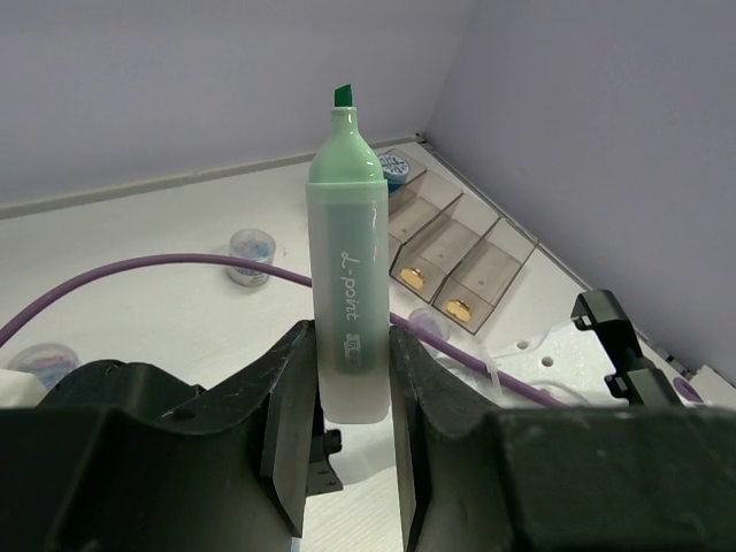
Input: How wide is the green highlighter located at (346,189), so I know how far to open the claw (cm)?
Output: 2.3 centimetres
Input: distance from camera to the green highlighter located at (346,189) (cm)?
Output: 12.5 centimetres
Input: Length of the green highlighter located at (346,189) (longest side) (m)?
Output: 0.103 metres
